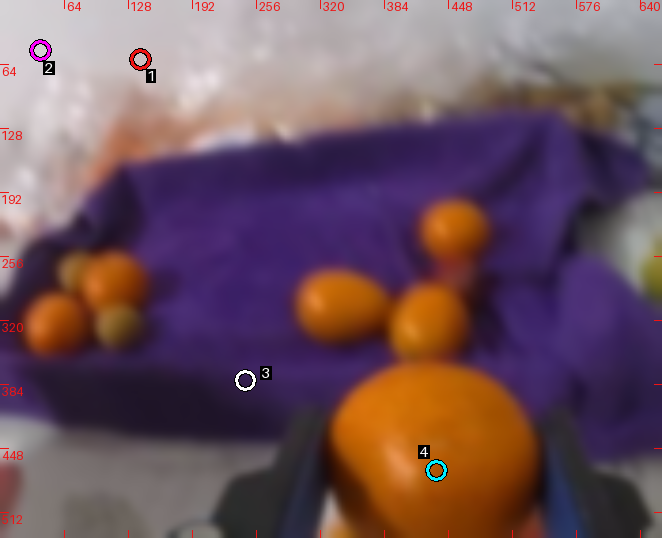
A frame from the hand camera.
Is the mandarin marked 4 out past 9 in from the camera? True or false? False
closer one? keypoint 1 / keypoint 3 keypoint 3
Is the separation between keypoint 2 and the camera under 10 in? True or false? False
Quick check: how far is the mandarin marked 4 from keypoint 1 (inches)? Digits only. 20.2
